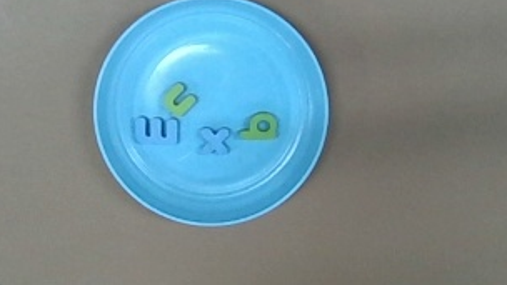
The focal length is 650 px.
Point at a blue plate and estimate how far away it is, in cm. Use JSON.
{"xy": [215, 35], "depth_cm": 56.2}
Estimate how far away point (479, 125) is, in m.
0.586
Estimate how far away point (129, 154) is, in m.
0.569
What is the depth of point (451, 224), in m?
0.597
